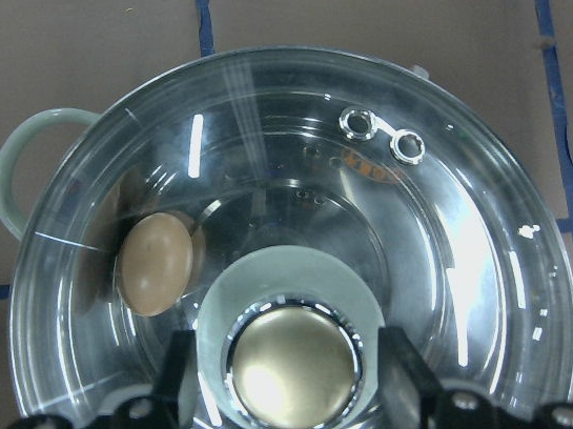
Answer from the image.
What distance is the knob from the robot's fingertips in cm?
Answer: 1.0cm.
